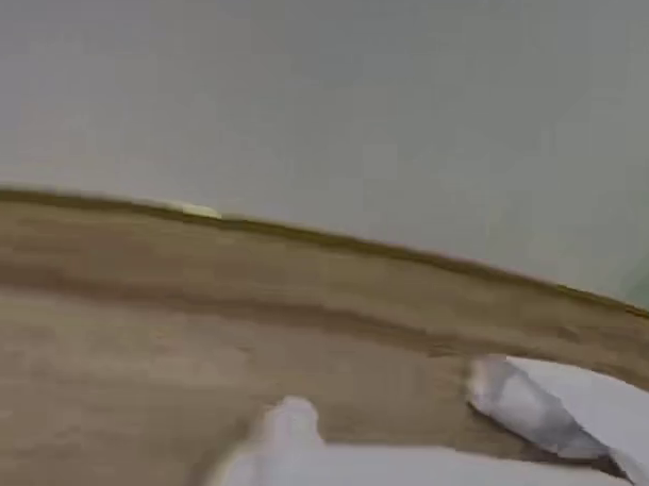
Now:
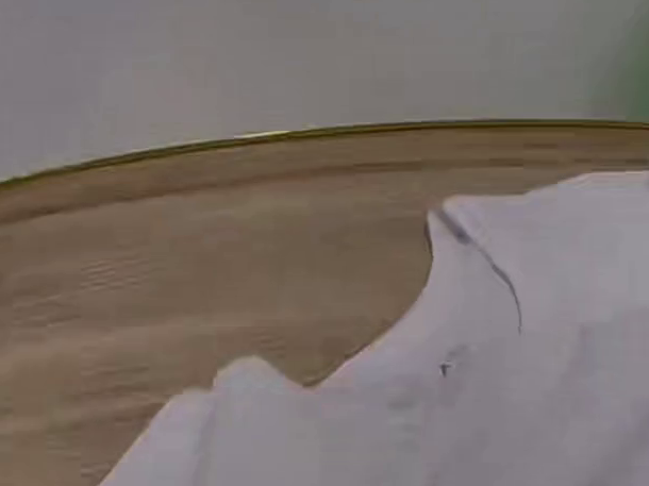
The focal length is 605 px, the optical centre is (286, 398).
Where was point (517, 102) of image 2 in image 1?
[541, 265]
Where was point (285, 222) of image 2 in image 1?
[199, 422]
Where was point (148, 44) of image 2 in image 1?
[85, 44]
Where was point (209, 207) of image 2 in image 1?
[91, 349]
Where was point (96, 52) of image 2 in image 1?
[7, 34]
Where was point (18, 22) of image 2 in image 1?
out of view
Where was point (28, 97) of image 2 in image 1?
out of view
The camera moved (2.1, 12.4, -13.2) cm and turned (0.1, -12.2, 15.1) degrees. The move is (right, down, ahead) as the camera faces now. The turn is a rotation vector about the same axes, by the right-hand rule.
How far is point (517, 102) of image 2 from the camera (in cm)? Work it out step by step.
Same point in image 1: (541, 265)
Lens distortion: too large to triangulate
Estimated depth ~ 49.9 cm
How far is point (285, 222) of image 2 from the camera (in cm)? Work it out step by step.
Same point in image 1: (199, 422)
Lens distortion: small
Without the rotation = (199, 422) rotated by (-0.1, 12.2, -15.1) degrees = (336, 428)
Disparity in y = 428 - 222 = 206 px
Pixels from centre = 428 - 398 = 30 px
Depth = (focal length * move down - pixels from centre * move ahead) / disparity = (605 * 12.4 - 30 * (-13.2)) / 206 = (7502 - (-396)) / 206 = 7898 / 206 = 38.3 cm
